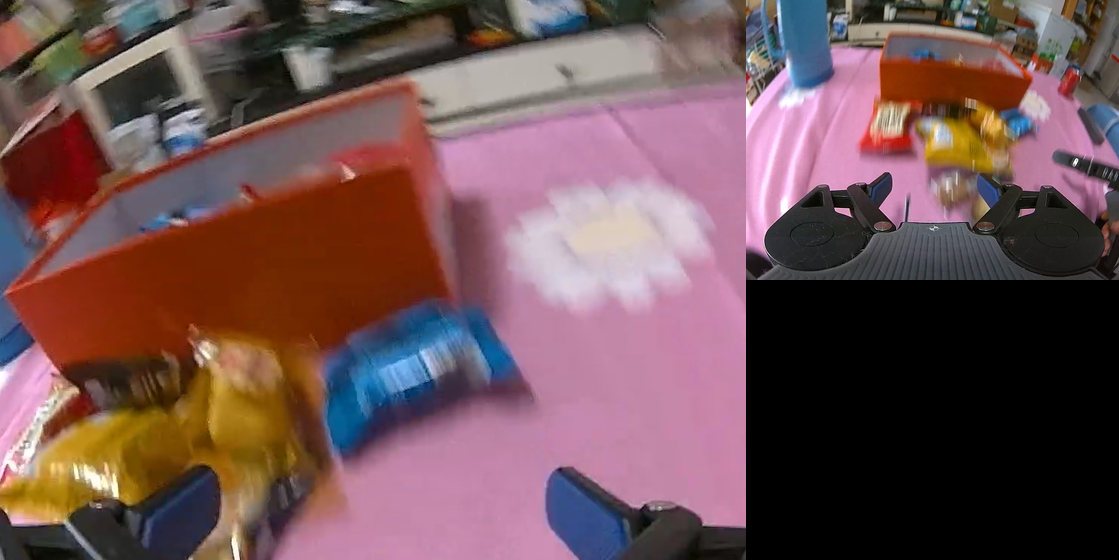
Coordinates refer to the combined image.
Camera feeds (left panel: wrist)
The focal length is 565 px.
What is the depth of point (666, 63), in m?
1.301
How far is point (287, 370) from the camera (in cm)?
29.0
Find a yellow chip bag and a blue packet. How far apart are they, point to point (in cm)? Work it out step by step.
Yellow chip bag: at (199, 437), depth: about 24.0 cm
Blue packet: at (420, 364), depth: about 24.8 cm
Gap across the image: about 10.4 cm
Depth gap = 24.8 - 24.0 = 0.8 cm
Straight-line distance = sqrt(gap across the image^2 + depth gap^2) = sqrt(10.4^2 + 0.8^2) = 10.4 cm
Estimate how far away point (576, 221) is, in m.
0.350
